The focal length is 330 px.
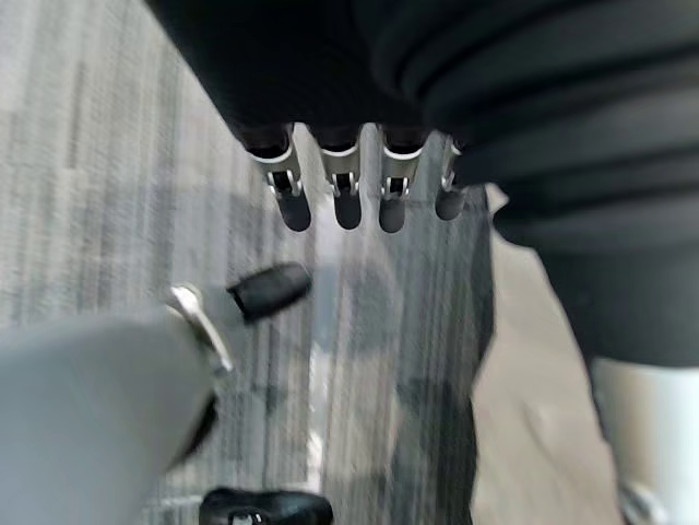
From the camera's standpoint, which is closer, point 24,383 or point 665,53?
point 665,53

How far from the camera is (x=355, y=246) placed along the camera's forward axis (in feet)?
1.767

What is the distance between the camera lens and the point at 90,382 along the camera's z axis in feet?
0.457

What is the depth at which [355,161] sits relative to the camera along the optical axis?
0.461 feet

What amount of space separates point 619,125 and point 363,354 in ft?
1.730

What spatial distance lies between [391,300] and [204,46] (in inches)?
19.84

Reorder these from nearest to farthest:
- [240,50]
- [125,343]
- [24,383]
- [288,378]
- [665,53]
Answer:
[665,53], [240,50], [24,383], [125,343], [288,378]

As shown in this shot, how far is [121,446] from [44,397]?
0.136 ft

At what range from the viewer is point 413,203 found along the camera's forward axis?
556 millimetres

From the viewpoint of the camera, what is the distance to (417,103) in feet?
0.206

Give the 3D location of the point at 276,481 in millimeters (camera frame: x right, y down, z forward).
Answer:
(-130, 334, 527)

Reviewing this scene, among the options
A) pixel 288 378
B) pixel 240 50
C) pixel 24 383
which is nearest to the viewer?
pixel 240 50

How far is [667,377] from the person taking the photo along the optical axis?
2.05 inches

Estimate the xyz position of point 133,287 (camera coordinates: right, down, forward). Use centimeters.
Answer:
(-31.4, 2.1, 46.3)

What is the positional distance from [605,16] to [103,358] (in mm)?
194

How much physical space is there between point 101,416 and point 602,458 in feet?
0.840

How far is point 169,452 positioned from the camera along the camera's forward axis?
17.5 centimetres

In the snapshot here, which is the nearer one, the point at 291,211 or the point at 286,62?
the point at 286,62

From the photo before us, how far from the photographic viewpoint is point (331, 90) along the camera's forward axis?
0.229ft

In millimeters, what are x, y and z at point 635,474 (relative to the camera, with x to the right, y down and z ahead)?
(58, 42, 68)

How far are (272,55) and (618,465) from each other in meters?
0.111

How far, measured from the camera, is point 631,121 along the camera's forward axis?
41 millimetres

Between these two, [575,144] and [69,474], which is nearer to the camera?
[575,144]
